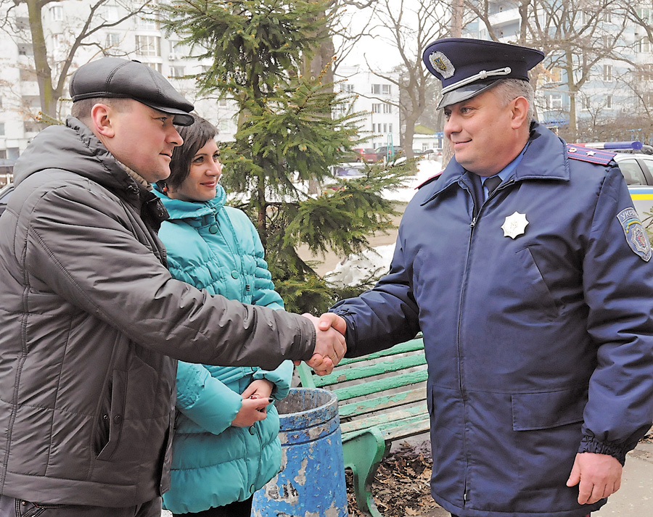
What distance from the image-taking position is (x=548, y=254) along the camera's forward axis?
226 centimetres

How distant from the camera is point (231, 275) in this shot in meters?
2.74

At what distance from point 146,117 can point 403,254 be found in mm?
1136

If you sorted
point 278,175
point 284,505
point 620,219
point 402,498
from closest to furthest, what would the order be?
1. point 620,219
2. point 284,505
3. point 402,498
4. point 278,175

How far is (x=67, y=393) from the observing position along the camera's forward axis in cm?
188

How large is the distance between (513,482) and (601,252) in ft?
2.67

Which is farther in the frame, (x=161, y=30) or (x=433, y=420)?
(x=161, y=30)

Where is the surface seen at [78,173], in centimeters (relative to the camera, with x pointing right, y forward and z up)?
(-73, 198, 25)

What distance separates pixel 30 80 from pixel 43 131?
47556 mm

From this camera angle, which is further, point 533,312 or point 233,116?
point 233,116

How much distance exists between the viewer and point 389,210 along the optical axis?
5.24 meters

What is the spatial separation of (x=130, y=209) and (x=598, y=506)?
1833mm

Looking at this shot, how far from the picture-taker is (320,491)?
11.3 ft

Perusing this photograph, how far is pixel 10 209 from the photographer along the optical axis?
6.27ft

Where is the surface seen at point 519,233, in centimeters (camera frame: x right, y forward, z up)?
(66, 230, 9)

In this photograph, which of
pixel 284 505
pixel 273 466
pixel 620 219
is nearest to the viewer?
pixel 620 219

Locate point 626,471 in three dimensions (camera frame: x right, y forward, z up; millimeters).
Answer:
(2046, 4621, -1454)

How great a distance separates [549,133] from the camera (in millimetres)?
2566

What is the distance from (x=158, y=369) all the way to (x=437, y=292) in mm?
1019

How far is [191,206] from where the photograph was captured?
9.00 ft

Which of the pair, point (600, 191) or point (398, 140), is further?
point (398, 140)

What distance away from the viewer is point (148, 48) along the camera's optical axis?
57.9 metres

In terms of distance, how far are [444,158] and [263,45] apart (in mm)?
13037
